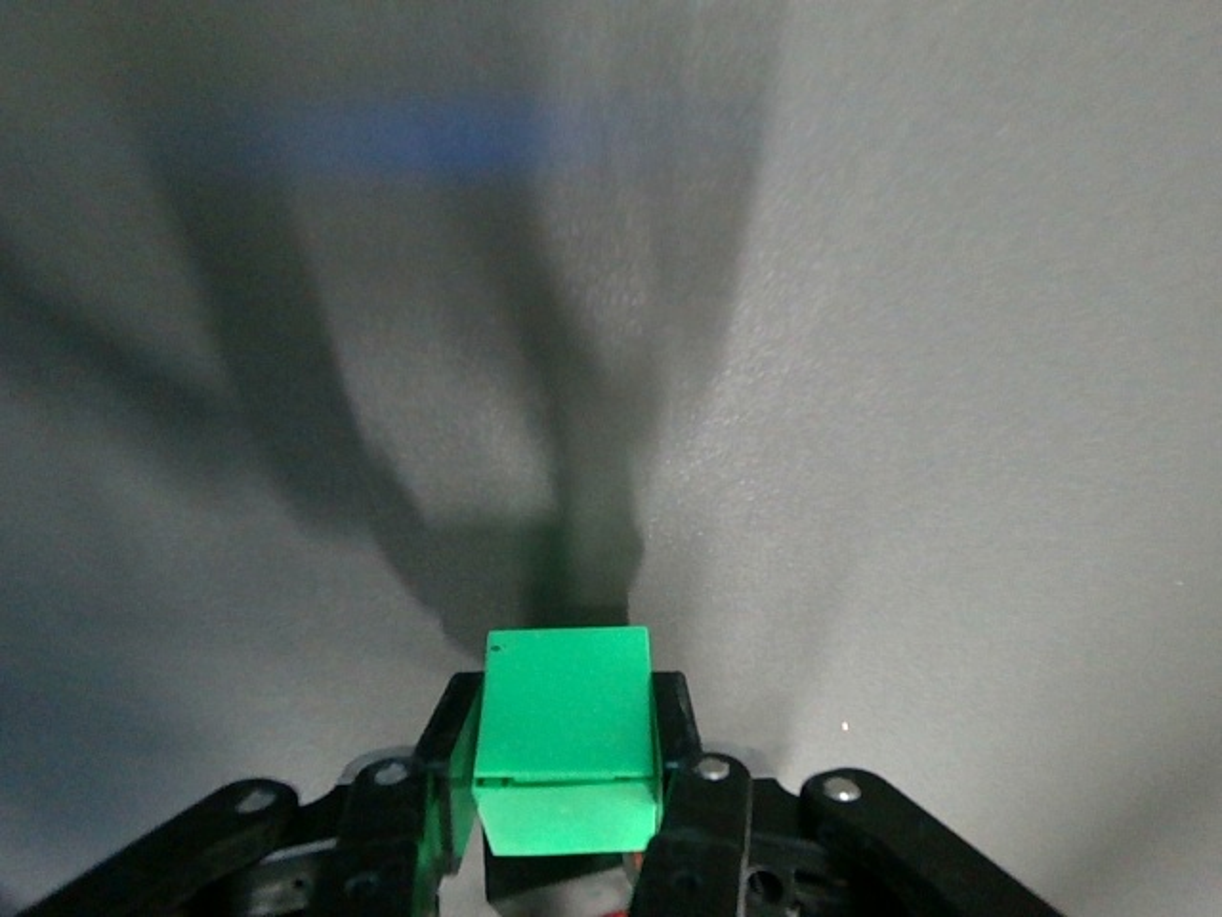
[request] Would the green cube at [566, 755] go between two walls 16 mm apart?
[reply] Nope
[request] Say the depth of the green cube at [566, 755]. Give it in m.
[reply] 0.131 m
